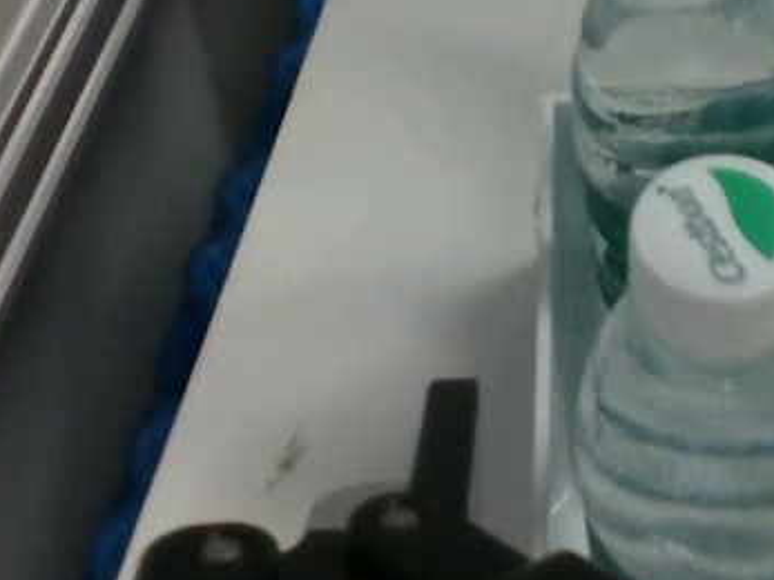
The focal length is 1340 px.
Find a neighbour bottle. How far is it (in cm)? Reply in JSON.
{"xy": [712, 445], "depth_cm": 24.8}
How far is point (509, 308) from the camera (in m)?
0.448
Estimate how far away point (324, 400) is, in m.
0.434
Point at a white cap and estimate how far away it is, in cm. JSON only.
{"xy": [721, 228], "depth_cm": 22.9}
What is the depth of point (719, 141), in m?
0.325
